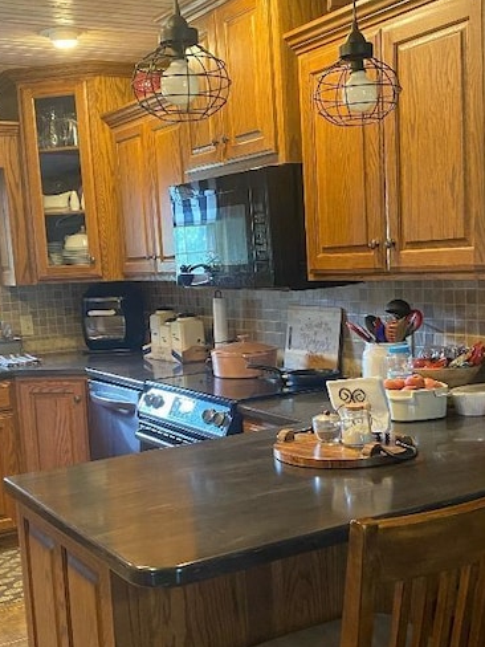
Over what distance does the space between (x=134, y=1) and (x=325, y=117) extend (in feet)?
4.05

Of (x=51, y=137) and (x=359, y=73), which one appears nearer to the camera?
(x=359, y=73)

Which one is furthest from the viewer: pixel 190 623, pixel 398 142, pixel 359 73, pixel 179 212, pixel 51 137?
pixel 51 137

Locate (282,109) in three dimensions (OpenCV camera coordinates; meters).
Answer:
(0.15, -0.76, 3.16)

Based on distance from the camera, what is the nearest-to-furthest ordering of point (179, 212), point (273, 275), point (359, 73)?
point (359, 73) → point (273, 275) → point (179, 212)

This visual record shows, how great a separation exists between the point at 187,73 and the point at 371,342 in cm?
122

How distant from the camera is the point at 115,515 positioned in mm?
1775

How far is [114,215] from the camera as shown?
470 cm

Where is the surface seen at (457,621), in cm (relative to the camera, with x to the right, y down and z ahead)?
(35, 49, 139)

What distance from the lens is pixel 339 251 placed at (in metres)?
2.96

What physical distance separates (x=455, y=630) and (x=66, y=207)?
12.4ft

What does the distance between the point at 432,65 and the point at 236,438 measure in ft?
3.95

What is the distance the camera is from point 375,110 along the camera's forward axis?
2649 mm

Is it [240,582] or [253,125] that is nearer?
[240,582]

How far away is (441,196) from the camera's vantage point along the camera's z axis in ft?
8.27

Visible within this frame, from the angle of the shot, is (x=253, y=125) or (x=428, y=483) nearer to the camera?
(x=428, y=483)

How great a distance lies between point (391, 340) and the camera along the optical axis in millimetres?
2949

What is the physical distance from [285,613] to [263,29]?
2.15m

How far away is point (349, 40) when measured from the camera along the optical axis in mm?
2039

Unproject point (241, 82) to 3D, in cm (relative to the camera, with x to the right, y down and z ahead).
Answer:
(0, -91, 335)

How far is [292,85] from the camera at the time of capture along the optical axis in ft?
10.4

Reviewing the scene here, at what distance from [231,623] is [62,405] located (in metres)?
2.82

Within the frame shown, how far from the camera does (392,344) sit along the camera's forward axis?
2.91 m
